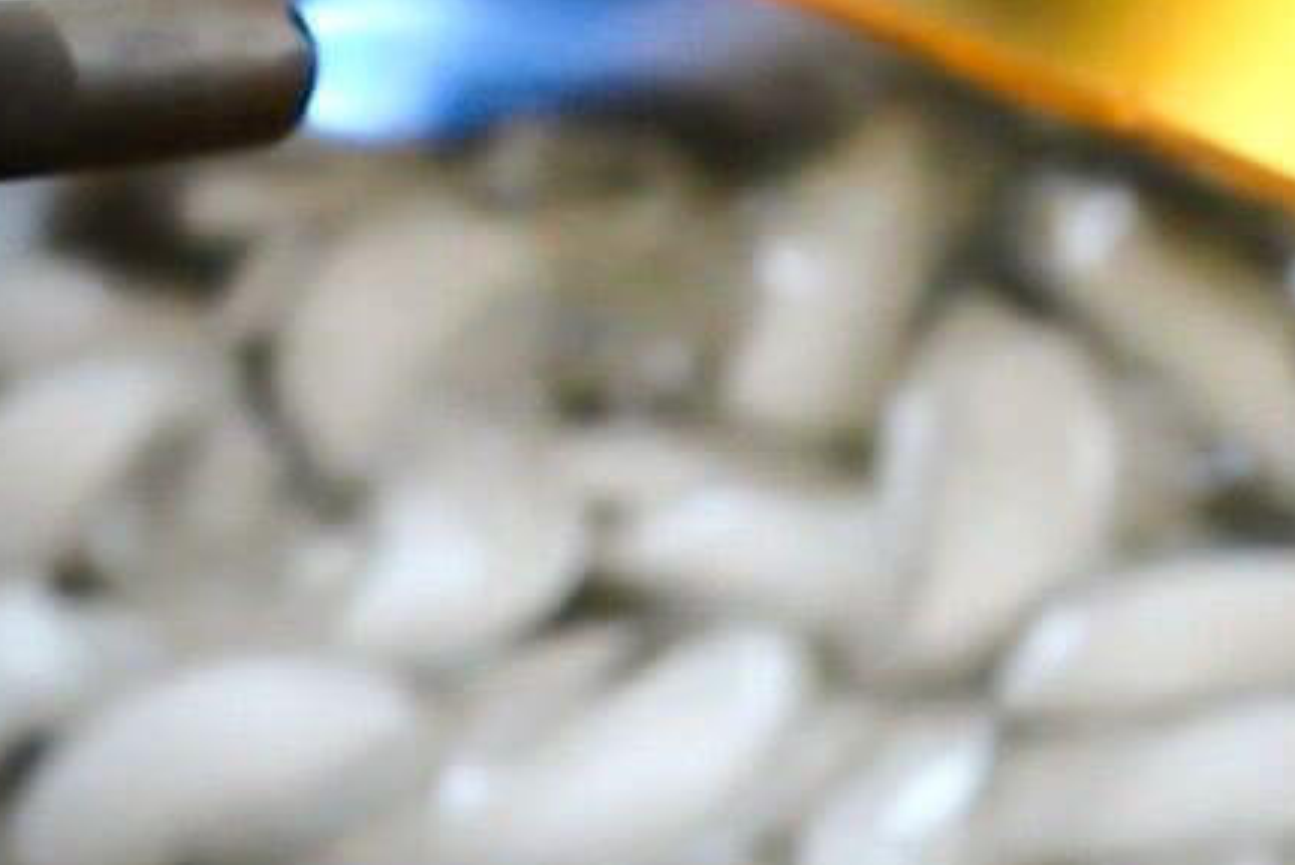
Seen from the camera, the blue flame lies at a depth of 16 in.
